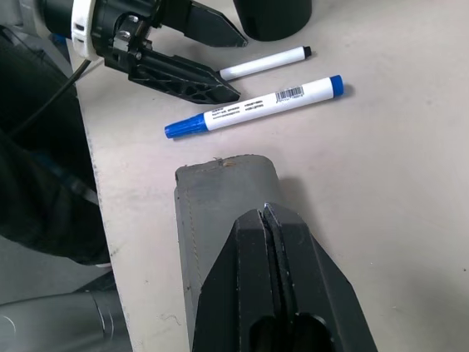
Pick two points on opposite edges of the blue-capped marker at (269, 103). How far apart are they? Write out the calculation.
True span ≈ 12.2 cm
Edge pixels: (165, 132), (343, 84)
Span in pixels = √((343 − 165)² + (132 − 84)²) = 184 px
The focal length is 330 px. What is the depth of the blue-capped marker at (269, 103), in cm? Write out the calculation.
Distance from the camera = focal length × true span / span in pixels = 330 × 12.2 / 184 = 21.9 cm
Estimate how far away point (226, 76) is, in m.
0.251
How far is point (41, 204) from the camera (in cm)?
72.5
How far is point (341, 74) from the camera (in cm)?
22.8
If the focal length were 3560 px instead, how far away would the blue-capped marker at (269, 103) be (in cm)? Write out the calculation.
Distance from the camera = focal length × true span / span in pixels = 3560 × 12.2 / 184 = 236.0 cm
